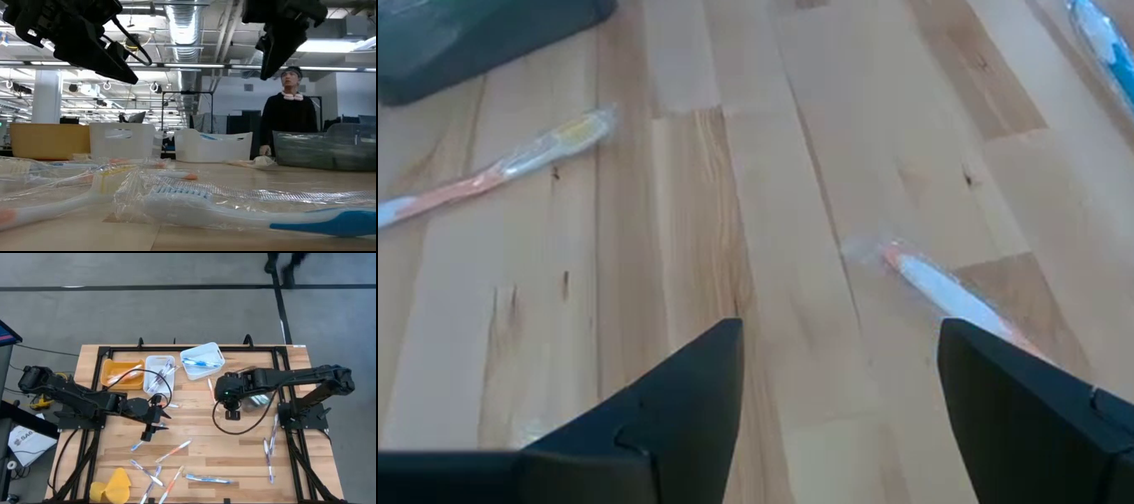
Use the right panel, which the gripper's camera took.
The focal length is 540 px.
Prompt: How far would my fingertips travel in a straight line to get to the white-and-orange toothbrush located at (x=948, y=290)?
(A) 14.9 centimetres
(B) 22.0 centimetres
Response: A

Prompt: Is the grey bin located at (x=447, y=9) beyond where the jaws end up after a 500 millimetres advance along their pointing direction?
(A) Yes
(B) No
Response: B

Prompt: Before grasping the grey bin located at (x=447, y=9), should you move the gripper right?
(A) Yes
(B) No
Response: B

